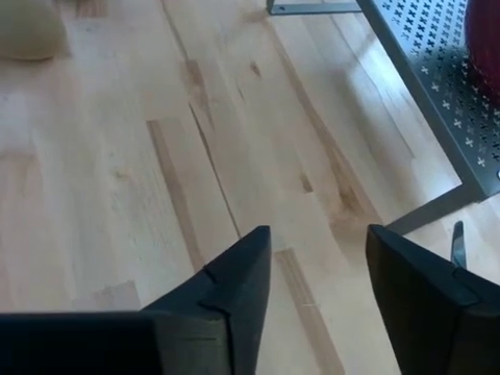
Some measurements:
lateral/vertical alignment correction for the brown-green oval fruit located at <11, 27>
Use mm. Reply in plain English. Shift 235 millimeters to the left and 78 millimeters up.
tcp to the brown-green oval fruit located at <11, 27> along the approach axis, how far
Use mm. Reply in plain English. 198 millimeters from the fingertips.
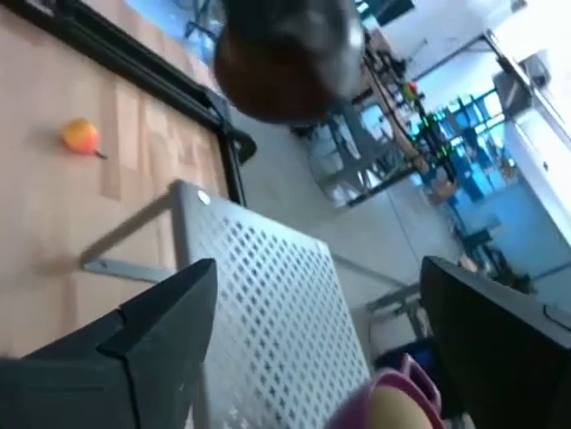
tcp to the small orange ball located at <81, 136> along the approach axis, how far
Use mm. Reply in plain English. 286 millimeters from the fingertips.
